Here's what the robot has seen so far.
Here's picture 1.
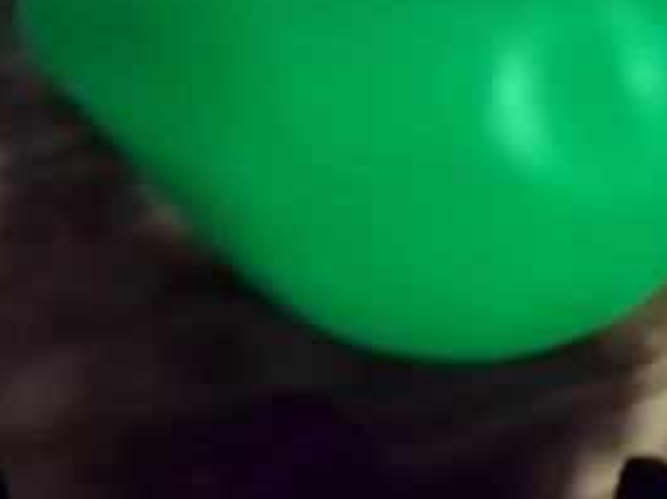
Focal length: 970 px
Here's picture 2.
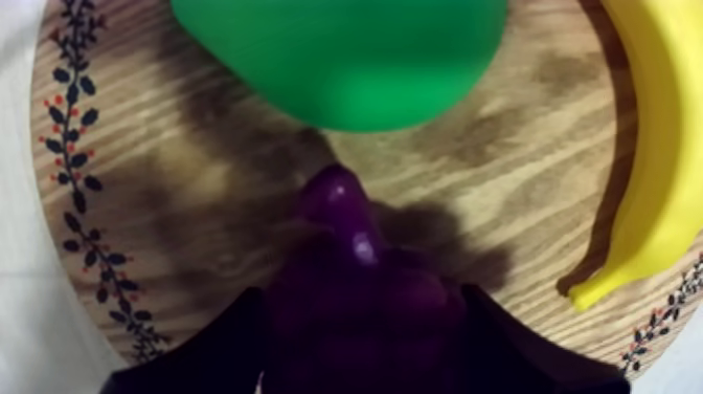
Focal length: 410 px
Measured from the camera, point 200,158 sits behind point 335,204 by 1 in.
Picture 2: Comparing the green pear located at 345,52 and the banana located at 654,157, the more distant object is the banana.
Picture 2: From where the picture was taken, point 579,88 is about 5 in away.
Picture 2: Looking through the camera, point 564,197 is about 6 in away.
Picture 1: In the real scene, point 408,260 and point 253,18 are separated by 1 in, point to point.
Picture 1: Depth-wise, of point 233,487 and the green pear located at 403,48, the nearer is the green pear located at 403,48.
